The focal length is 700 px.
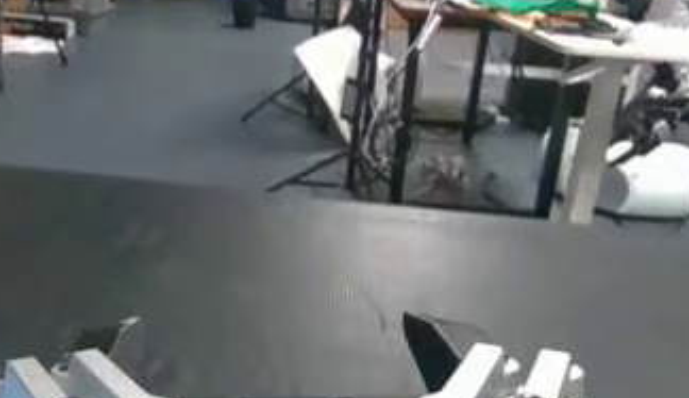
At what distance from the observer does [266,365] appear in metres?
0.388

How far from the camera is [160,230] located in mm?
513

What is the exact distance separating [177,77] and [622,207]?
8.187 ft

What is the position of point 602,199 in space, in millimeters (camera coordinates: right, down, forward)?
(893, -4, 2618)

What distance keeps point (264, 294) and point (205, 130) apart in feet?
9.232

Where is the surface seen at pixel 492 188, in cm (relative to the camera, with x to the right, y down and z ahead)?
(56.3, -4.5, 285.4)

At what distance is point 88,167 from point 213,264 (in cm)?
239.7

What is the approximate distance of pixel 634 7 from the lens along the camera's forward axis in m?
2.487

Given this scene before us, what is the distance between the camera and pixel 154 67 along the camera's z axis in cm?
415.4

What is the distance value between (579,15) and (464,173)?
135.2 centimetres

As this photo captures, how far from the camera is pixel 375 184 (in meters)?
2.595

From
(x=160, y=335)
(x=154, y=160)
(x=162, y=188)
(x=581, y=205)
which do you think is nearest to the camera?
(x=160, y=335)

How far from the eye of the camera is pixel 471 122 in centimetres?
341.5

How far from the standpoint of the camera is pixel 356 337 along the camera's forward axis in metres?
0.422

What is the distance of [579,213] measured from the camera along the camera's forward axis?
167.3cm

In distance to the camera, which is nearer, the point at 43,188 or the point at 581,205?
the point at 43,188

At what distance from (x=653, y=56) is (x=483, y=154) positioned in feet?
6.084

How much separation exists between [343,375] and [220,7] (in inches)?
246.94

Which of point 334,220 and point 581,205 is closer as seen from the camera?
point 334,220

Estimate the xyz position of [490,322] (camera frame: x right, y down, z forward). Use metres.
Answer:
(0.088, 0.076, 0.454)

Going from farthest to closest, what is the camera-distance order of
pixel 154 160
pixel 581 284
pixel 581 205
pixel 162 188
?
pixel 154 160 → pixel 581 205 → pixel 162 188 → pixel 581 284

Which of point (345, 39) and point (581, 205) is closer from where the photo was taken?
point (581, 205)

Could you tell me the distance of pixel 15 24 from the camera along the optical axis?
443.6cm
